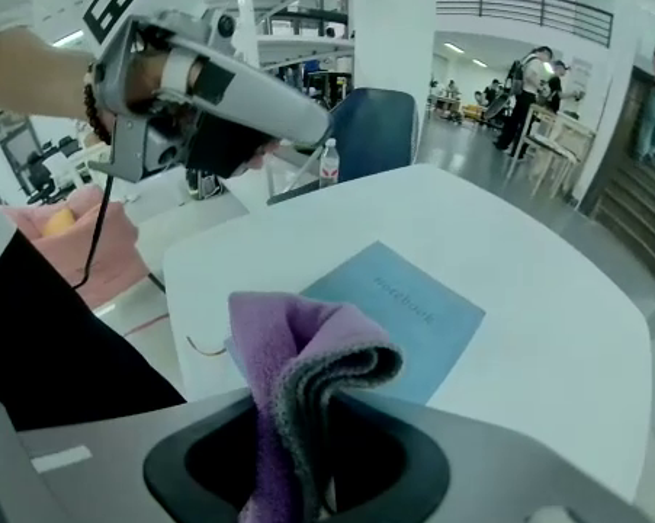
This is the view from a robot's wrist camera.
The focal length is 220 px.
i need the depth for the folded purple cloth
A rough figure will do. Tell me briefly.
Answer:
Its depth is about 7 centimetres.
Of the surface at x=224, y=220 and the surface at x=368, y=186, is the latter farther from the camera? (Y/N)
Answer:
N
